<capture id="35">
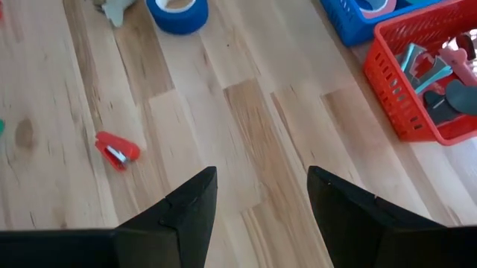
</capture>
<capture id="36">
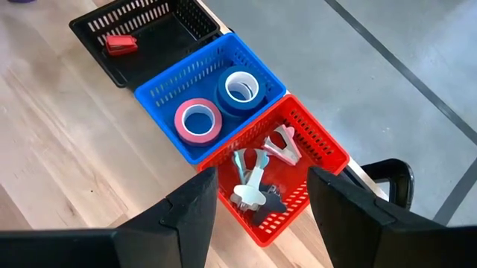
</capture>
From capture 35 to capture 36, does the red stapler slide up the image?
yes
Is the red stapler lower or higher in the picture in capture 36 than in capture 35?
higher
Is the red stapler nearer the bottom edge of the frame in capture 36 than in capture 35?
no
